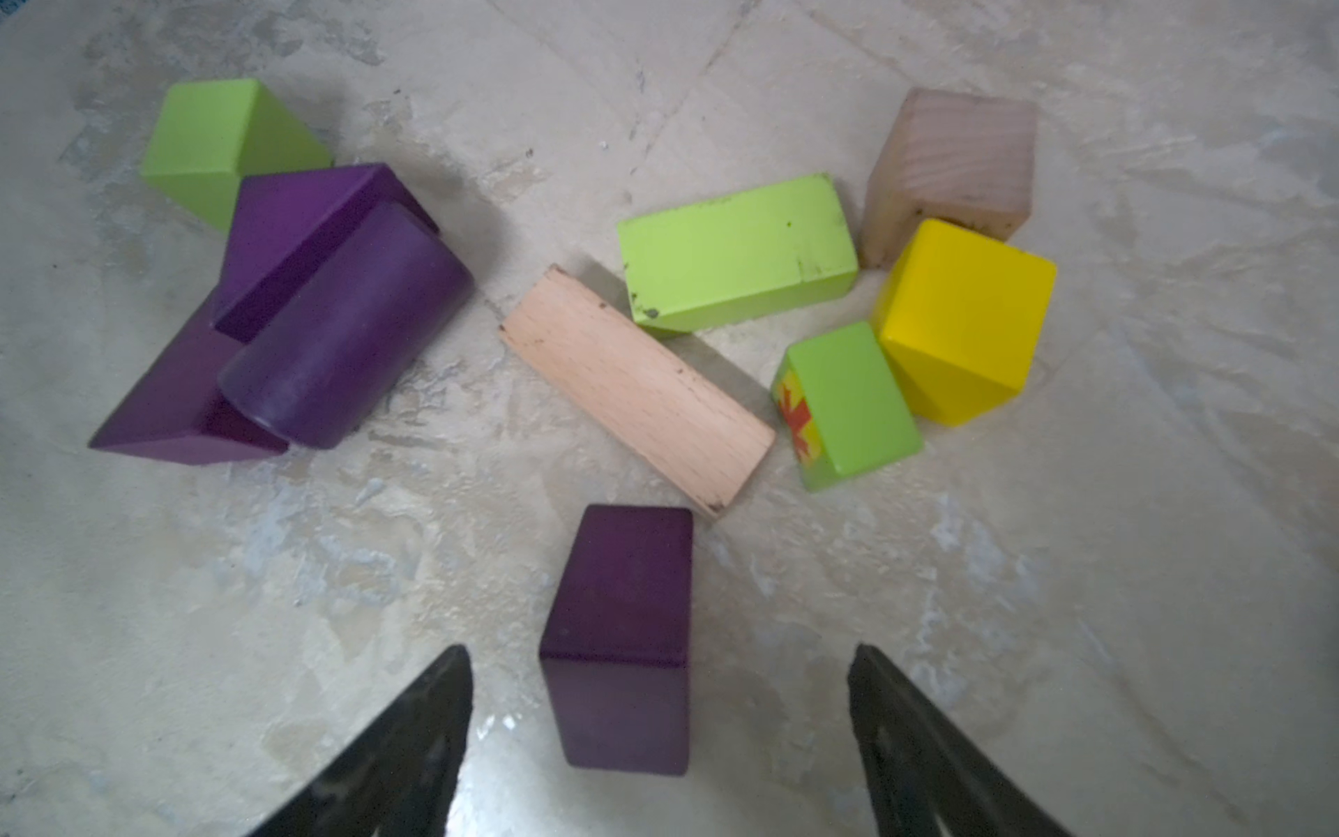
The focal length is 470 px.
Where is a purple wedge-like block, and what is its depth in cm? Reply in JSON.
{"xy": [616, 632], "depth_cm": 9.4}
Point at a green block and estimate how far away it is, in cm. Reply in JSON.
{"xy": [750, 254], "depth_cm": 12.4}
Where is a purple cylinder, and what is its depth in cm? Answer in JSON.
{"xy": [323, 361], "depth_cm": 11.6}
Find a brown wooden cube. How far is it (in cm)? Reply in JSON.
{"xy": [955, 164], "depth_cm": 10.9}
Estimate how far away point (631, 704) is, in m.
0.096
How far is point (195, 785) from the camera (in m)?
0.119
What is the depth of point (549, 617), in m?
0.098
